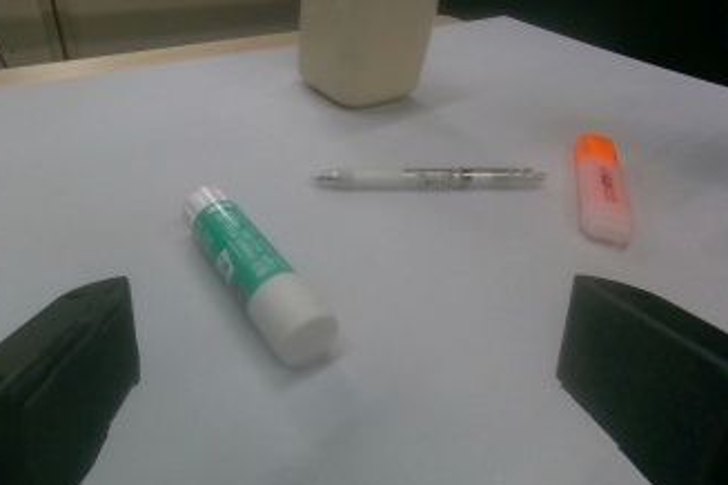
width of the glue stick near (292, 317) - 2.3 cm
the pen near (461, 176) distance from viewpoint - 29.0 cm
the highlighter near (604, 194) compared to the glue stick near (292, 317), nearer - The glue stick
